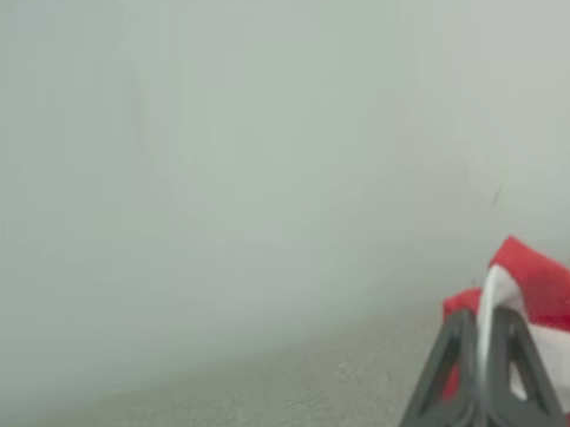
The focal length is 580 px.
Input: How far into the scene is pixel (400,333), counting from the camera in meters?
Output: 0.378
Input: Seen from the camera, which is farther off, pixel (360,401) or pixel (128,171)?
Output: pixel (128,171)
Input: At what distance from the camera does pixel (289,411) appear in meters?
Output: 0.325
